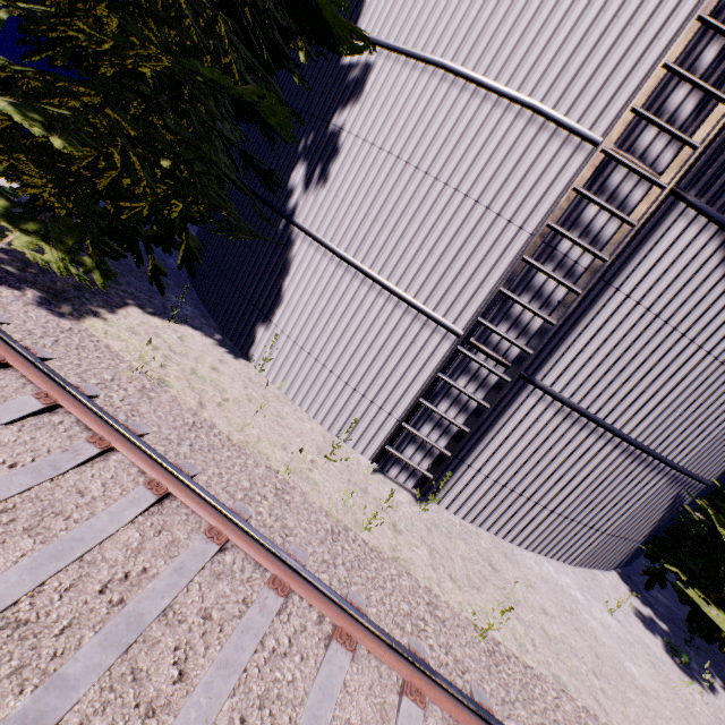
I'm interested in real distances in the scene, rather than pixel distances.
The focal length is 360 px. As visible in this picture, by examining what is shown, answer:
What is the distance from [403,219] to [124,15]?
5.01 meters

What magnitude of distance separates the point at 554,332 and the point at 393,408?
2.81m

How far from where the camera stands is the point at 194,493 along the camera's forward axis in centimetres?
367

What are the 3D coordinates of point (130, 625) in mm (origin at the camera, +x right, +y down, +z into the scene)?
(-1690, 1921, 2645)

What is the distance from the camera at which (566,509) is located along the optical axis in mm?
6621

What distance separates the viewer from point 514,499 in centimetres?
650

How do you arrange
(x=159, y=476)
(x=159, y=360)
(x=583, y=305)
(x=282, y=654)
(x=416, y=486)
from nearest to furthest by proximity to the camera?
(x=282, y=654), (x=159, y=476), (x=583, y=305), (x=159, y=360), (x=416, y=486)

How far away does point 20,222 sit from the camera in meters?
5.26

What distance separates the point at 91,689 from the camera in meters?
2.28

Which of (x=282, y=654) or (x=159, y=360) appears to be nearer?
(x=282, y=654)

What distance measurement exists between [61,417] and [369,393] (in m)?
4.17

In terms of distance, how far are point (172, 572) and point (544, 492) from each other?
593 cm

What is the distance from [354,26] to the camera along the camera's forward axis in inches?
220

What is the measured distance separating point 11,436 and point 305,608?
3175mm

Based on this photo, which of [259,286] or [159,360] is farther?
[259,286]

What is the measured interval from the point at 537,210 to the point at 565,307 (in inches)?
57.2

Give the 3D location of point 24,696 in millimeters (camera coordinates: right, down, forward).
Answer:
(-1971, 1945, 2113)

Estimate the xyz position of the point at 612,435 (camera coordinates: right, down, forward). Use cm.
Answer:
(417, 122, 605)

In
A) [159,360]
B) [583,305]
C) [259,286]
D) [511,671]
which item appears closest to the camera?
[511,671]

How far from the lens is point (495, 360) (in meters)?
5.74

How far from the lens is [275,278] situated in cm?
700

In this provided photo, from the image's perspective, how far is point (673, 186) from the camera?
4.79 m

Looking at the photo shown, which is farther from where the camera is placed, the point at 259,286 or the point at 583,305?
the point at 259,286
